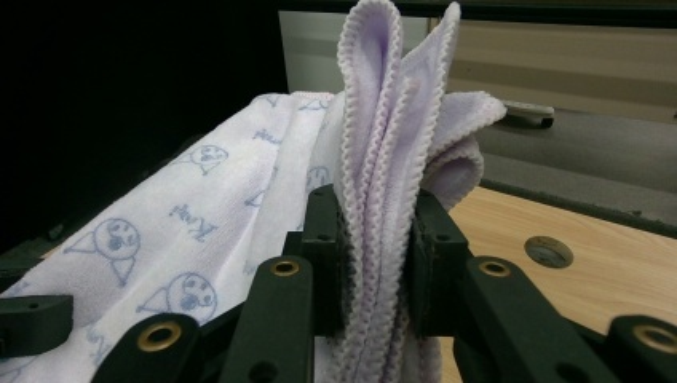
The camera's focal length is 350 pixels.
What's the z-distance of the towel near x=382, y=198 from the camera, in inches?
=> About 3.5 inches.
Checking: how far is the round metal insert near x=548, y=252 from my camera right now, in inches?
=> Depth: 15.5 inches.
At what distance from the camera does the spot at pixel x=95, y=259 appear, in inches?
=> Around 5.6 inches.
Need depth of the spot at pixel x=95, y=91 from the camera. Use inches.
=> The camera is 48.6 inches from the spot at pixel x=95, y=91.
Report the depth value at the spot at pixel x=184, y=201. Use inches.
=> 6.4 inches, roughly.
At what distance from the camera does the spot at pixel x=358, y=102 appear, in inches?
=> Depth: 4.0 inches.
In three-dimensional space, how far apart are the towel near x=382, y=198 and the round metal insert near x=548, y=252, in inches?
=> Estimated: 15.2 inches.
